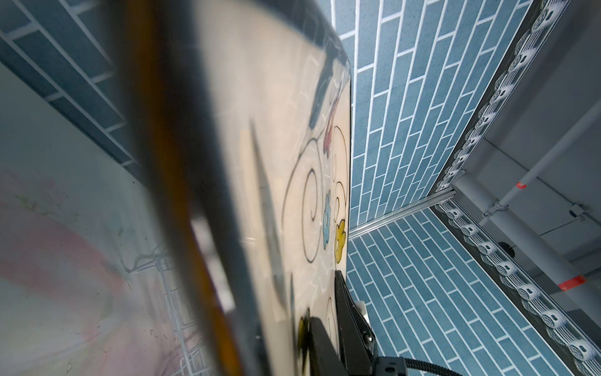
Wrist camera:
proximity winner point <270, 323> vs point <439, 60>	point <270, 323>
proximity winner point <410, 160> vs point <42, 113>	point <42, 113>
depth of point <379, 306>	0.779 m
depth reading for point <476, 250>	0.799 m
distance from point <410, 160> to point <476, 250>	0.449 m
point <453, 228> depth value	0.860 m
